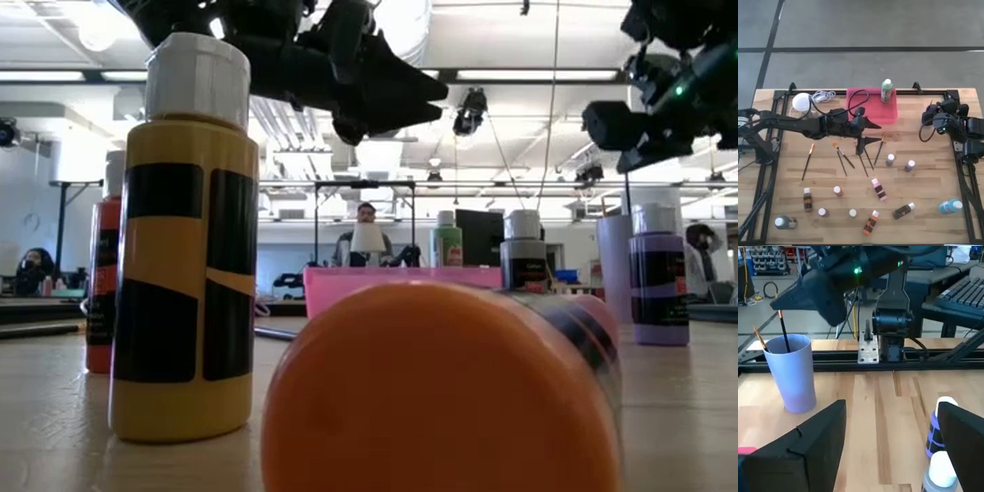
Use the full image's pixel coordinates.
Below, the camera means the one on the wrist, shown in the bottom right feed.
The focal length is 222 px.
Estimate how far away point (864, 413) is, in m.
0.411
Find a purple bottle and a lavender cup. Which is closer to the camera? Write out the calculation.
Purple bottle: pixel (933, 434), depth ~ 30.4 cm
Lavender cup: pixel (792, 373), depth ~ 35.9 cm
Compare the depths: 30.4 < 35.9
Closer to the camera: purple bottle
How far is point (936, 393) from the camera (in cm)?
46.1
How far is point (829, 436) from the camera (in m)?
0.079
